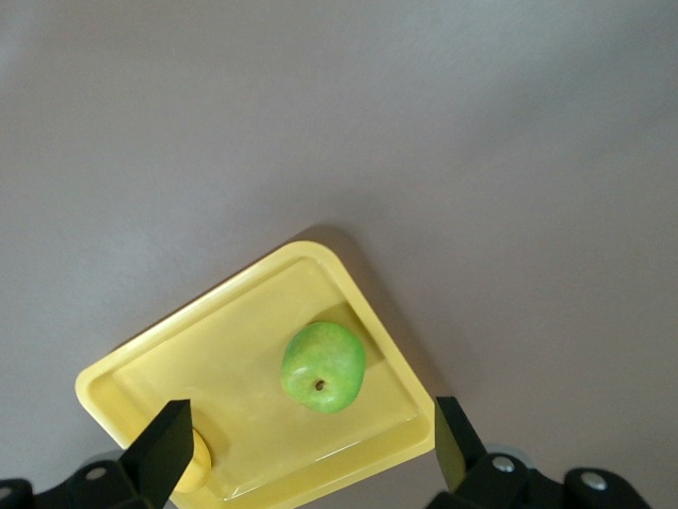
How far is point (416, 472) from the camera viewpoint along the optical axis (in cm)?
48.0

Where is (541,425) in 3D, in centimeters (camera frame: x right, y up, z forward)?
(22.0, -18.6, 44.4)

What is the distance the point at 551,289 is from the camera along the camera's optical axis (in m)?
0.392

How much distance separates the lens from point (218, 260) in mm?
411

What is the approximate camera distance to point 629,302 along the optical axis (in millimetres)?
390

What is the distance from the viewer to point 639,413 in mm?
429

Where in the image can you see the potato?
(195, 462)

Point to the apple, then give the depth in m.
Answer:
(323,366), 0.357 m

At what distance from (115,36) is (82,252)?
0.684 feet

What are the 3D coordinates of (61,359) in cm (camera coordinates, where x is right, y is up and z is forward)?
(-31.4, -11.8, 46.4)

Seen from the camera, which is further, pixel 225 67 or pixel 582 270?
pixel 582 270

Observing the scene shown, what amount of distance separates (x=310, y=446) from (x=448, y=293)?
0.240 meters

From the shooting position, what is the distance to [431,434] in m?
0.421

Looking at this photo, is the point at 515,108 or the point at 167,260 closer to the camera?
the point at 515,108

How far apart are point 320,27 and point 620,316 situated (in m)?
0.384

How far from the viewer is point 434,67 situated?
0.338 metres

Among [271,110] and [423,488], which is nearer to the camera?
[271,110]

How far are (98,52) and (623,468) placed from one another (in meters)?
0.675

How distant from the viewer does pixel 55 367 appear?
46.9 cm
